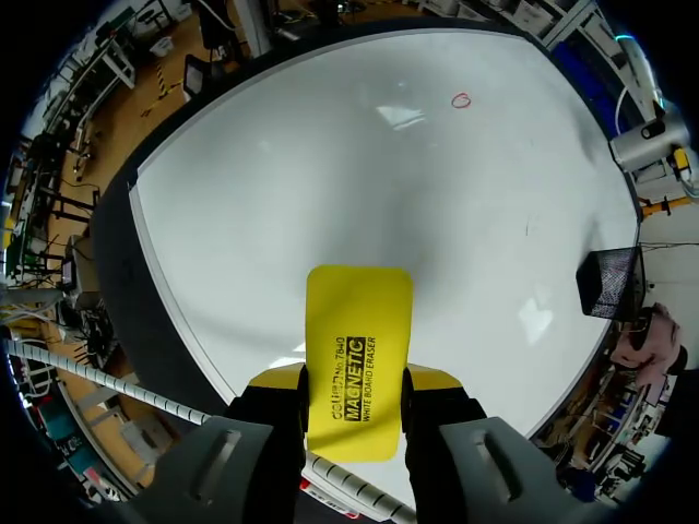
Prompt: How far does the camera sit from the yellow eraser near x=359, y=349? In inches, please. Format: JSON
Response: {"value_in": 4}

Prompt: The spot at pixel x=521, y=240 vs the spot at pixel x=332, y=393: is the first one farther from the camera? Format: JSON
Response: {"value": true}

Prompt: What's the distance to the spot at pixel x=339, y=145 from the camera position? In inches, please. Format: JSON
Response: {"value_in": 7}

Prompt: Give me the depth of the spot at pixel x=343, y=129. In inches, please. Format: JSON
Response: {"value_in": 7}

